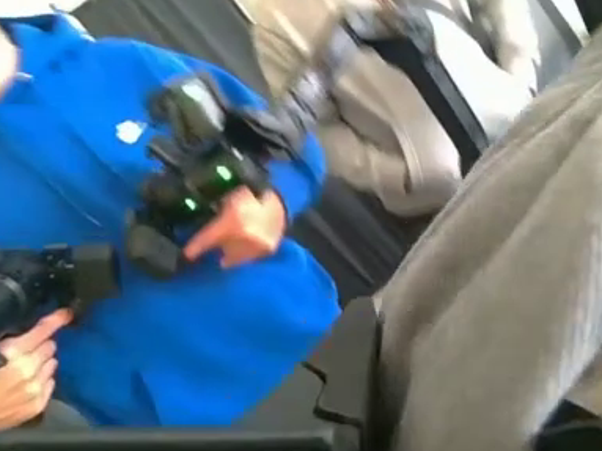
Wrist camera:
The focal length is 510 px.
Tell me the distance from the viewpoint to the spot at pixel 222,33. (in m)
Somewhere near 2.068 meters.
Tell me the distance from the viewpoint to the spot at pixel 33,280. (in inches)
Approximately 21.7 inches.
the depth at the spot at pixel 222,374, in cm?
Close to 75.6 centimeters.
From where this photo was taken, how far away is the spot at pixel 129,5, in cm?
Somewhere near 196.1 centimeters.
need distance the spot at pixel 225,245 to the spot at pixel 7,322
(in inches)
Straight line: 9.5 inches.
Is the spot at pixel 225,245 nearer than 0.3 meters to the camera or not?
No.
